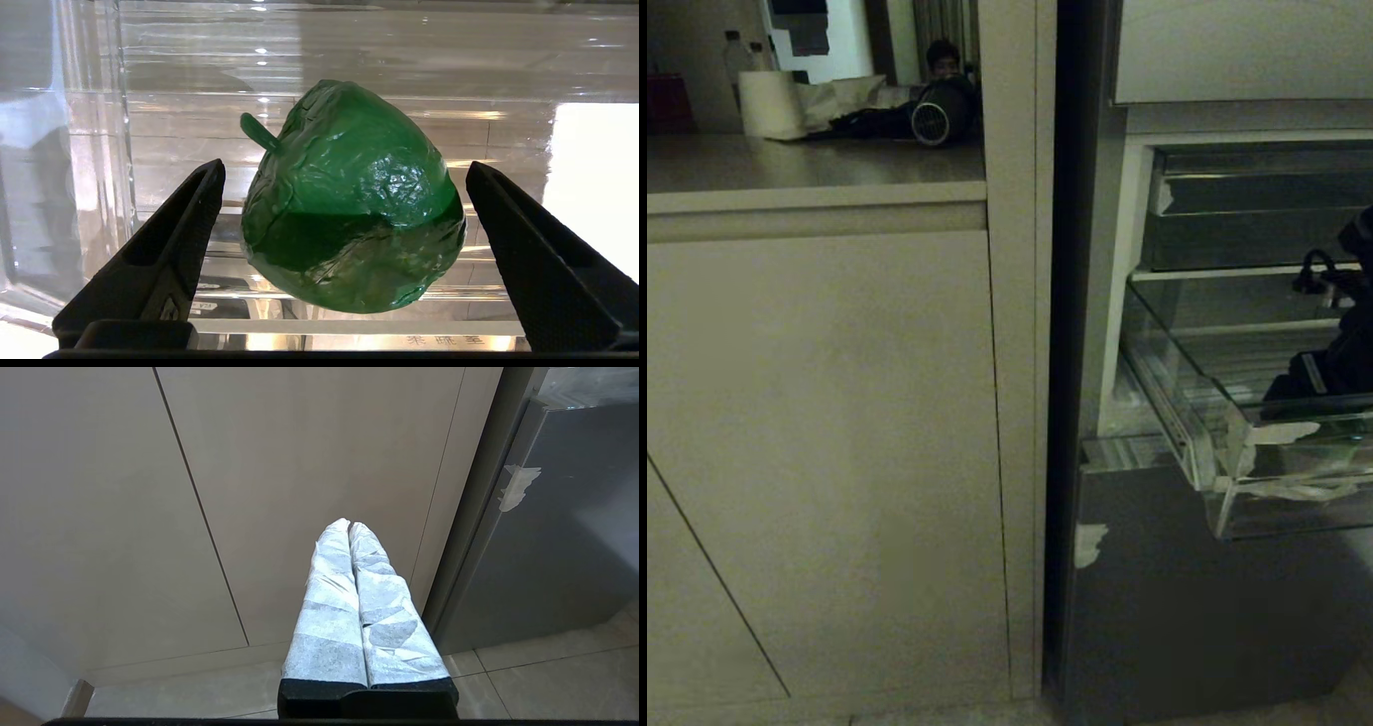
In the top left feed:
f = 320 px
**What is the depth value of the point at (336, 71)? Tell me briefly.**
21.5 centimeters.

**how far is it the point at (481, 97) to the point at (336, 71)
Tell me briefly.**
Around 9.9 centimeters.

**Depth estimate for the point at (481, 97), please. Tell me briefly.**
Approximately 21.4 centimeters.

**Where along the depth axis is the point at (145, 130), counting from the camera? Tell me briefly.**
Somewhere near 23.2 centimeters.

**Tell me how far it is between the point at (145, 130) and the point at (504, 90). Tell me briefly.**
25.0 centimeters

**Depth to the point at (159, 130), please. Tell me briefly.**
It's 23.1 centimeters away.

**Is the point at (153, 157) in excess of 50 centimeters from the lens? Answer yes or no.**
No.

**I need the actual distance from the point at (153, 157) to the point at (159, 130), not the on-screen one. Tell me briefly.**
roughly 2.0 centimeters

